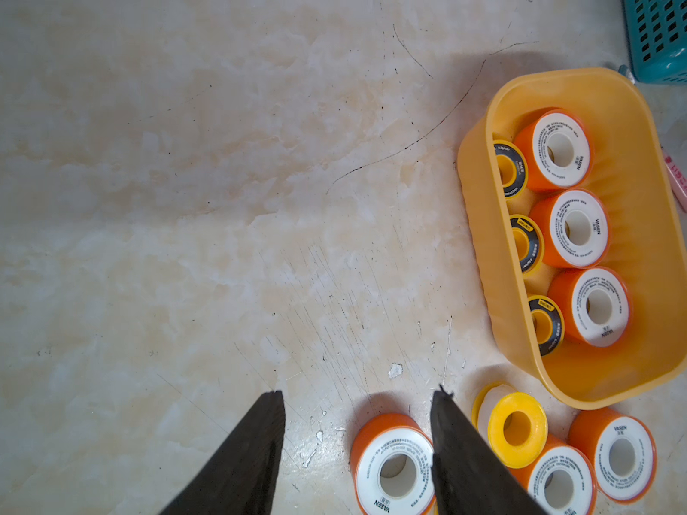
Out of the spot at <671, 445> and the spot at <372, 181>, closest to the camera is the spot at <372, 181>.
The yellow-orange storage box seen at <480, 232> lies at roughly 0.240m from the camera.
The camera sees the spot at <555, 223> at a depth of 0.254m.
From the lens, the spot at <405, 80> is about 0.266m away.
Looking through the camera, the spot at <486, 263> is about 0.244m away.
